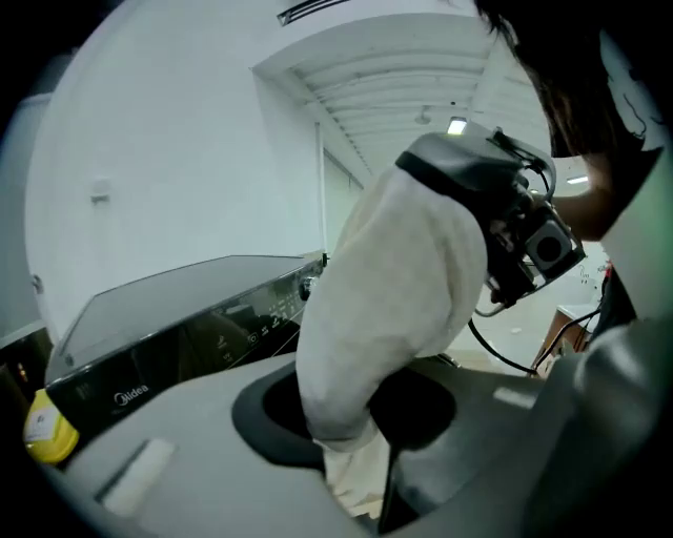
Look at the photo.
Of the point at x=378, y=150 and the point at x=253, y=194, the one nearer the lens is the point at x=253, y=194.
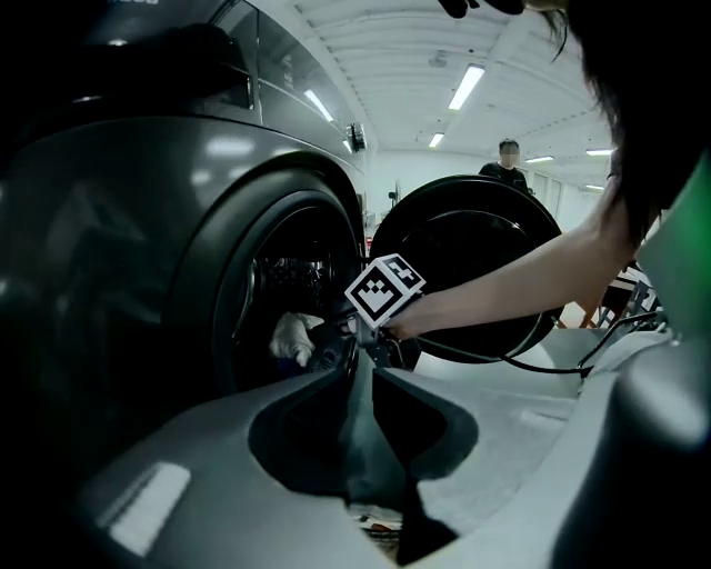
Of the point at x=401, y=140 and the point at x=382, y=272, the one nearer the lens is the point at x=382, y=272.
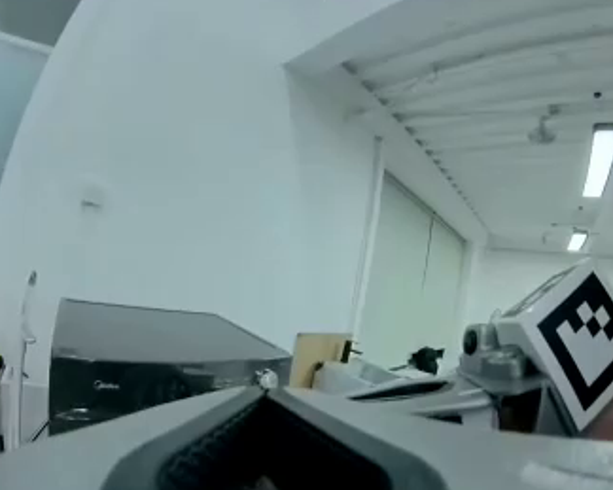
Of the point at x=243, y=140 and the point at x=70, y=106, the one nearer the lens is the point at x=70, y=106.
